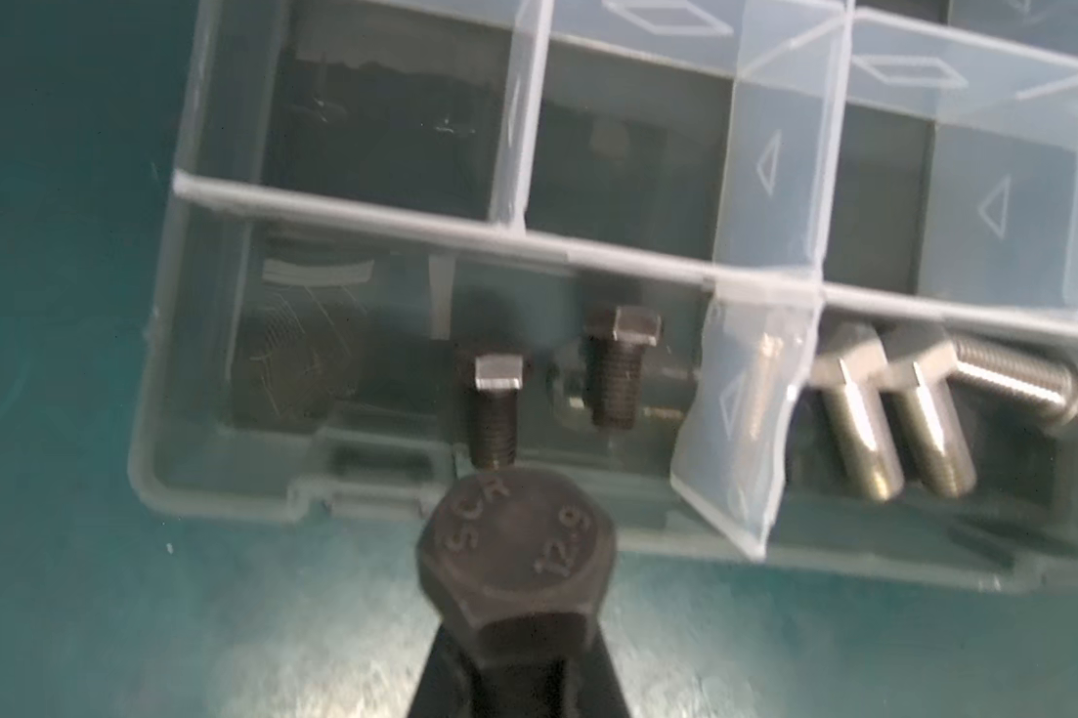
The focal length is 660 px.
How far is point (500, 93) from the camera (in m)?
0.199
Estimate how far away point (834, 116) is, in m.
0.154
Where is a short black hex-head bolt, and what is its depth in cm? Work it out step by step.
Location: (623, 326)
Edge pixels: (624, 305), (624, 429)
Apparent span = 429 - 305 = 124 px
True span ≈ 3.3 cm
Distance from the camera = focal length × true span / apparent span = 660 × 3.3 / 124 = 17.6 cm
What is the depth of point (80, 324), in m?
0.185
